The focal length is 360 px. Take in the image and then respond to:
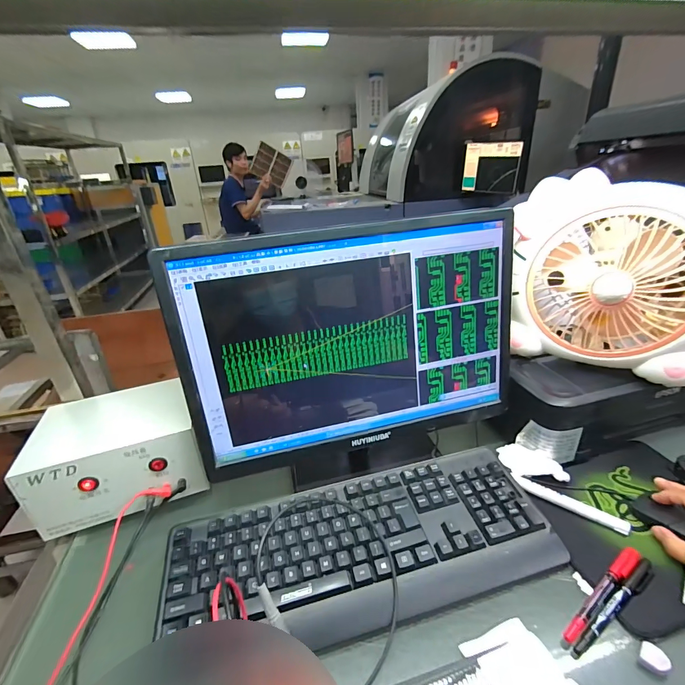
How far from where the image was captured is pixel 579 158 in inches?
79.70

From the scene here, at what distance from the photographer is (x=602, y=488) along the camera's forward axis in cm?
49.5

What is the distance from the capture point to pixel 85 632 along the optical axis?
36.7cm

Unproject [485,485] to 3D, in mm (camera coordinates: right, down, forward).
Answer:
(188, 187, 465)

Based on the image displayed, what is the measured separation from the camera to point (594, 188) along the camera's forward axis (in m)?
0.454

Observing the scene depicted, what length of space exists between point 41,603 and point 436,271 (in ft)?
1.953

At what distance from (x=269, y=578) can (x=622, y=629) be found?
35.0cm

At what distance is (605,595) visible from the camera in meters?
0.366

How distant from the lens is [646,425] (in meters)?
0.600

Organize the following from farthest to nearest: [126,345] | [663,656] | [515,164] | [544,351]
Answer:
[515,164]
[126,345]
[544,351]
[663,656]

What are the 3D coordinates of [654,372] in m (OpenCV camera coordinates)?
(0.426, 0.040, 0.485)

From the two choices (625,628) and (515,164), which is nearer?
(625,628)

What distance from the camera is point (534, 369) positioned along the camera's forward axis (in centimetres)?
54.2

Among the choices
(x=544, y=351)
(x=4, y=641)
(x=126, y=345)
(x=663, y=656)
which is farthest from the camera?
(x=126, y=345)

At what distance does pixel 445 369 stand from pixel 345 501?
22.3cm

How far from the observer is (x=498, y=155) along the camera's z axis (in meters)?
2.143

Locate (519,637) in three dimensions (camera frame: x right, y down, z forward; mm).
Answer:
(162, 270, 324)

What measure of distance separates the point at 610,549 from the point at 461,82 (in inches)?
106.07

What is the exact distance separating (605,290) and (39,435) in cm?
77.5

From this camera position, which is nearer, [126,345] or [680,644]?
[680,644]

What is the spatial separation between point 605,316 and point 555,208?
16.2 centimetres

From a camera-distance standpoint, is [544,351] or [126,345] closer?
[544,351]

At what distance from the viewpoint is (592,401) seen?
47.9 cm
